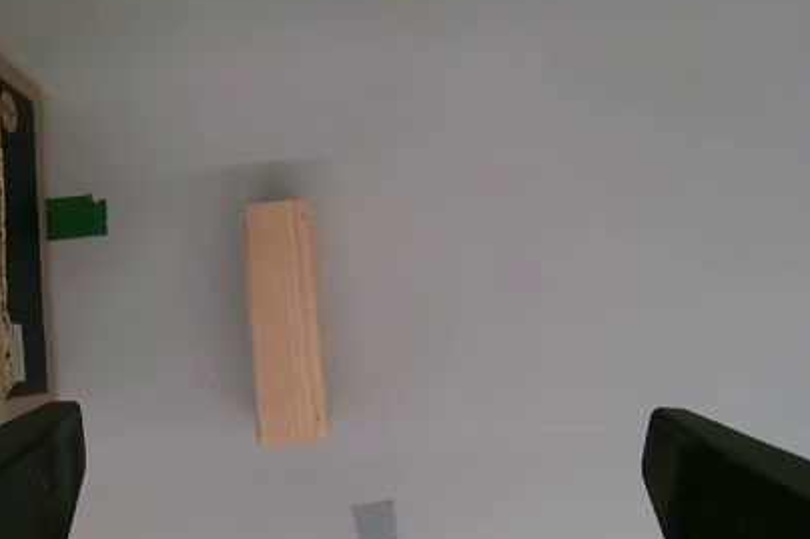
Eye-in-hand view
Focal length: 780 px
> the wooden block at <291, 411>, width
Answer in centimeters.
~3.4 cm
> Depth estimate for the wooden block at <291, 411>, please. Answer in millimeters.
~397 mm
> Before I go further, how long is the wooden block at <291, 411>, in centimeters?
~12.3 cm
